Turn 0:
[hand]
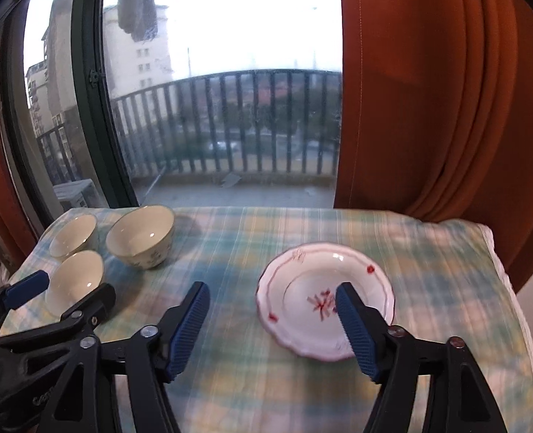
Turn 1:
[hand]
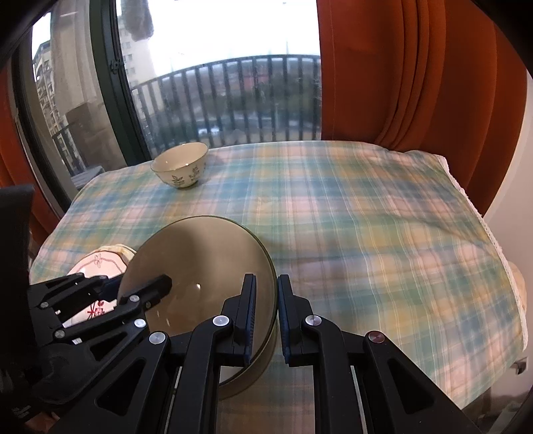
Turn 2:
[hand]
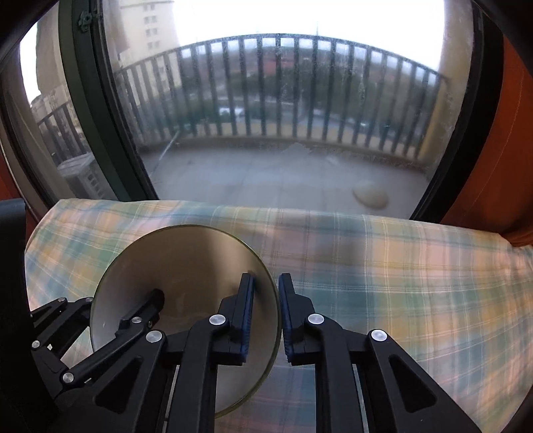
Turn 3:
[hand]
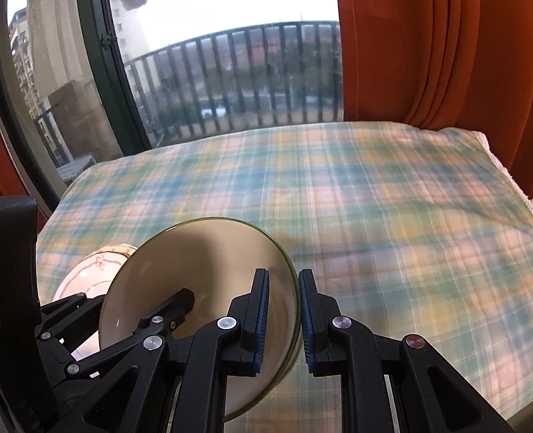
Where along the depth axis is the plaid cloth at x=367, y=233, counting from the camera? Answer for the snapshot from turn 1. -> Roughly 11.3 in
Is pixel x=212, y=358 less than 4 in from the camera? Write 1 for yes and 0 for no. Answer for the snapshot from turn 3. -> 1
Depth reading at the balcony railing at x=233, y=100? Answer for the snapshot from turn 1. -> Roughly 22.2 in
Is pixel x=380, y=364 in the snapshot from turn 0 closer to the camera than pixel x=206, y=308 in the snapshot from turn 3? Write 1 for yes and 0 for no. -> 1
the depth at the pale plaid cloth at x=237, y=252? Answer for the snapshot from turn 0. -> Roughly 14.4 in
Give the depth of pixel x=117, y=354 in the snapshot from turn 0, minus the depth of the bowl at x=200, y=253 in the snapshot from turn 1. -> -3.3 in
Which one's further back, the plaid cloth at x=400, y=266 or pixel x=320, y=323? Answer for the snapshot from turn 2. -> The plaid cloth at x=400, y=266
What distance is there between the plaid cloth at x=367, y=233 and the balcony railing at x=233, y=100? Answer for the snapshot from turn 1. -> Roughly 22.2 in
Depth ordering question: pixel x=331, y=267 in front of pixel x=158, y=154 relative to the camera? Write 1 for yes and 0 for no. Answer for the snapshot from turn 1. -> 1
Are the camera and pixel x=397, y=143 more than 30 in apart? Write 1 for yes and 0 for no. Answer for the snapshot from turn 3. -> 0
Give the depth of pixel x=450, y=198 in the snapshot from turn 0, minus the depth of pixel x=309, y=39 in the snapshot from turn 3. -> -6.9 in
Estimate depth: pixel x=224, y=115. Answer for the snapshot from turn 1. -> Roughly 23.8 in
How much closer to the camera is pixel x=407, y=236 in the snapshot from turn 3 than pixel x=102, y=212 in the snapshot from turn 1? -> 4.1 in
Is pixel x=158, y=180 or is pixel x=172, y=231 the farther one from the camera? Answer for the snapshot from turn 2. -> Pixel x=158, y=180
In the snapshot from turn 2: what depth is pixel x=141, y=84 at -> Roughly 10.9 in
